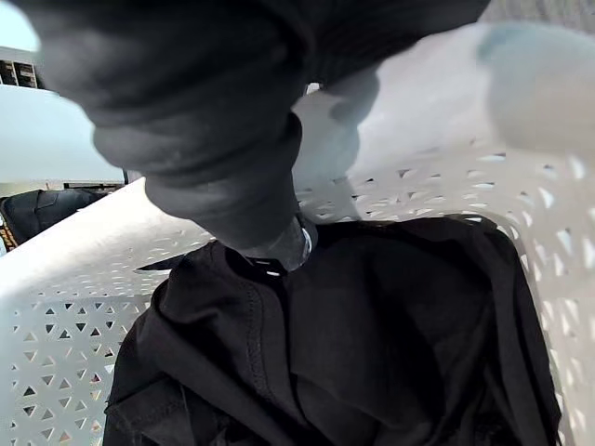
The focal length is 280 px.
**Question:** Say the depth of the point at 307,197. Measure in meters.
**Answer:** The point at 307,197 sits about 0.084 m away.

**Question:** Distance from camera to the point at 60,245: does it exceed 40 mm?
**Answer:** Yes

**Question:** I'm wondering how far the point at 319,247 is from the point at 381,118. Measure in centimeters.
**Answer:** It comes to 7.2 cm.

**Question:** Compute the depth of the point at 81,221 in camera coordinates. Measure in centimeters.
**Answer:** I'd estimate 9.8 cm.

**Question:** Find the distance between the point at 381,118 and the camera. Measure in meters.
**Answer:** Its depth is about 0.059 m.

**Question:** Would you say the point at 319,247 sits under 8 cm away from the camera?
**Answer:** No

